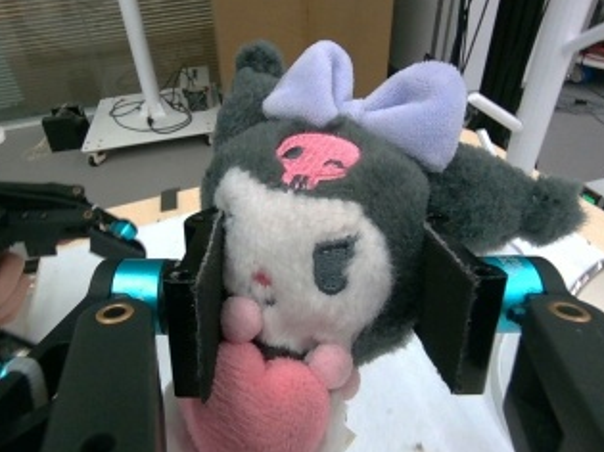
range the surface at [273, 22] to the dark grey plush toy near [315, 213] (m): 1.8
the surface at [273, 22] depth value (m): 1.7
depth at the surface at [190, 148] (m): 1.9
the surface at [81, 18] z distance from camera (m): 2.1
